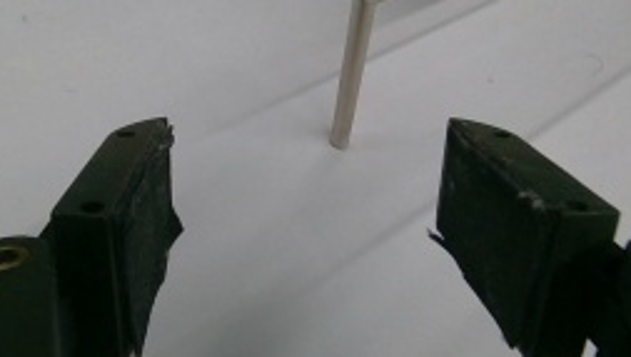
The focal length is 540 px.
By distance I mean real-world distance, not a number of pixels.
The vector from pixel 622,283 to pixel 497,138 has a length of 3.1 cm.
Out of pixel 497,138 and pixel 455,96, the one further from the camera is pixel 455,96.
From the lens, pixel 128,63 is about 17.0 cm away.
The camera is separated from pixel 288,283 by 14.5 cm.
